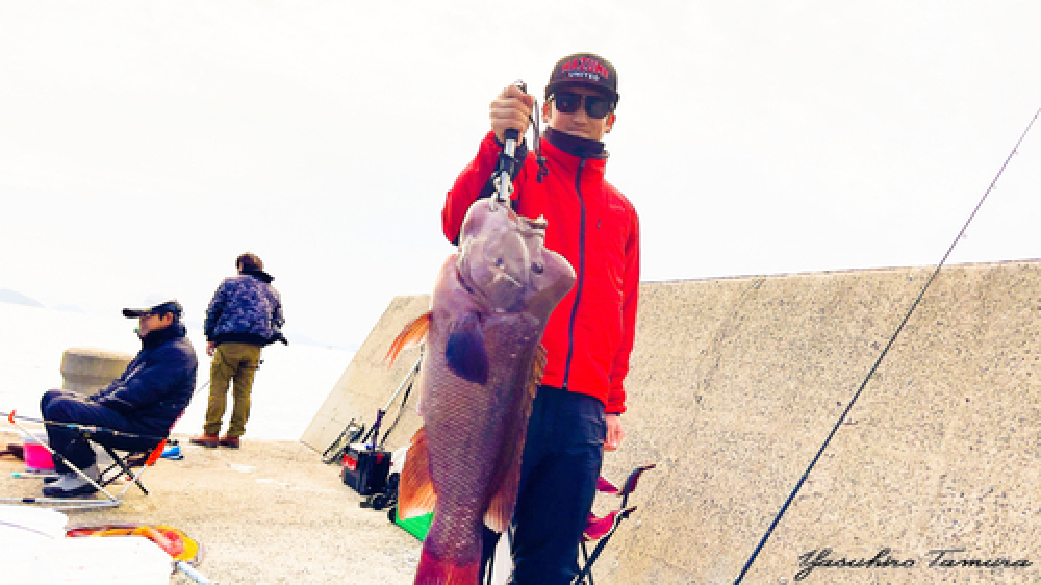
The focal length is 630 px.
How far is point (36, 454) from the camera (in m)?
5.699
